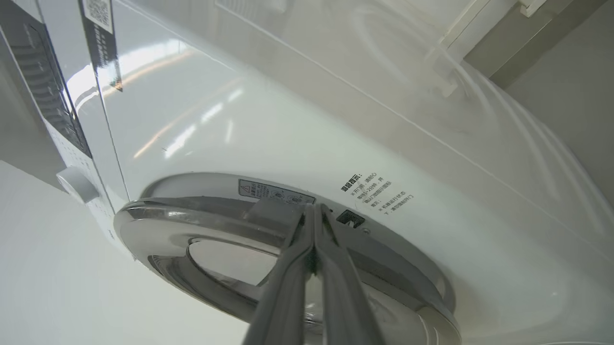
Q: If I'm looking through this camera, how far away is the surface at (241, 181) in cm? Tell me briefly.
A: The depth is 16.7 centimetres.
